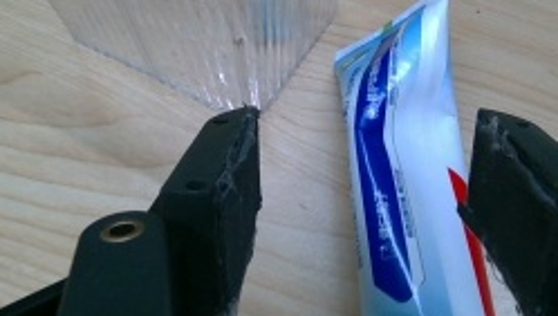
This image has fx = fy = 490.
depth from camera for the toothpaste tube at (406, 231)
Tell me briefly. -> 138 mm, roughly.
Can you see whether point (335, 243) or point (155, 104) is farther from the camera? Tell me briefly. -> Point (155, 104) is deeper.
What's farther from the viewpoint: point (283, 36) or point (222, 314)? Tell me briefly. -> That's point (283, 36).
